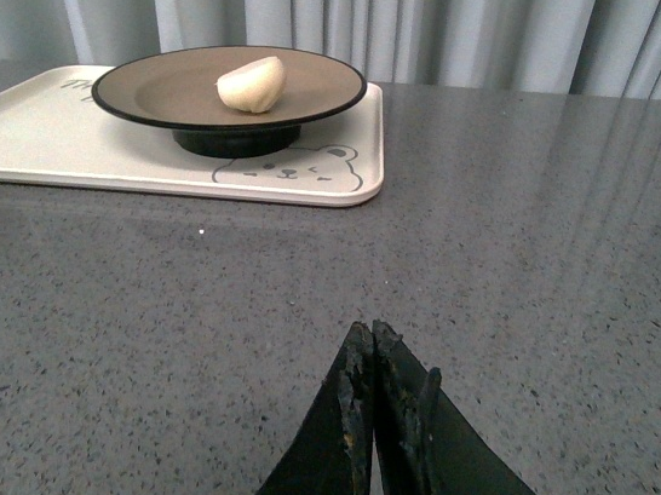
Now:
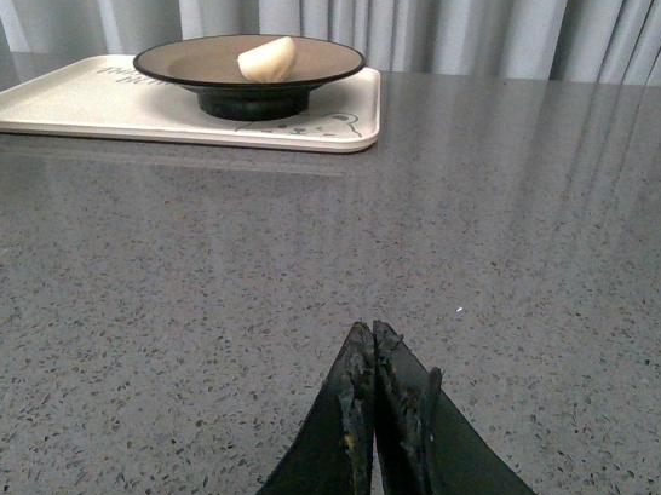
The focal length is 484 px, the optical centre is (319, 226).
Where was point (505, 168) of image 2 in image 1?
[533, 228]
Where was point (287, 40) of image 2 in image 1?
[275, 61]
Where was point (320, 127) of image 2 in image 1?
[313, 167]
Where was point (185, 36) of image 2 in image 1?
[162, 43]
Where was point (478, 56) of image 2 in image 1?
[491, 65]
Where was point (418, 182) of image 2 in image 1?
[431, 252]
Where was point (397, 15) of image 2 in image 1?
[401, 19]
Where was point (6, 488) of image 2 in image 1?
out of view
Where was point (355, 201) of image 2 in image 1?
[355, 287]
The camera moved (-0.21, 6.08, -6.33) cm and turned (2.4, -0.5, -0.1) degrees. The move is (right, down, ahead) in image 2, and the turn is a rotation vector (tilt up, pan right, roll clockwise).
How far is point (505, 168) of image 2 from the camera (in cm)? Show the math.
Match in image 1: (533, 228)
Lens distortion: small
Corrected for the turn = (533, 228) rotated by (-2.4, 0.5, 0.1) degrees = (538, 249)
Parallax in y = 249 - 168 = 81 px
Pixels from centre = 249 - 226 = 23 px
Depth = (focal length * move down - pixels from centre * move ahead) / parallax = (484 * 6.08 - 23 * (-6.33)) / 81 = (2942.72 - (-145.59)) / 81 = 3088.31 / 81 = 38.1 cm
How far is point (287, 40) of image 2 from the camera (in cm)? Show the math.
Match in image 1: (275, 61)
Lens distortion: small
Corrected for the turn = (275, 61) rotated by (-2.4, 0.5, 0.1) degrees = (280, 83)
Parallax in y = 83 - 40 = 43 px
Pixels from centre = 83 - 226 = -143 px
Depth = (focal length * move down - pixels from centre * move ahead) / parallax = (484 * 6.08 - (-143) * (-6.33)) / 43 = (2942.72 - 905.19) / 43 = 2037.53 / 43 = 47.4 cm
